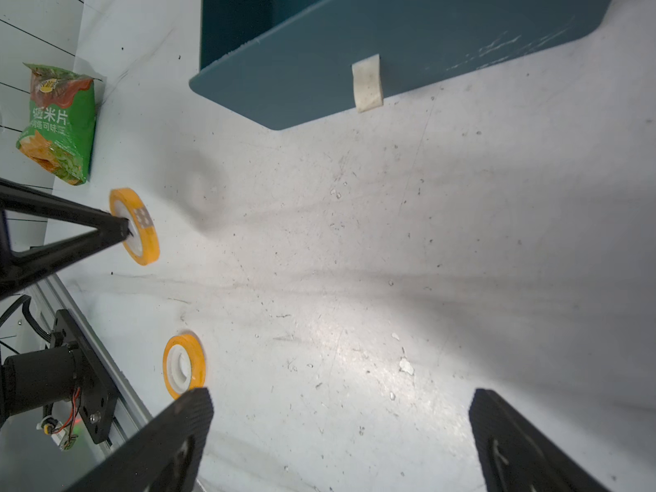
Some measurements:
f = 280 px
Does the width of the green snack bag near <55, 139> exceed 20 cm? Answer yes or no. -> No
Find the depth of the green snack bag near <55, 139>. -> The green snack bag near <55, 139> is at a depth of 37.1 cm.
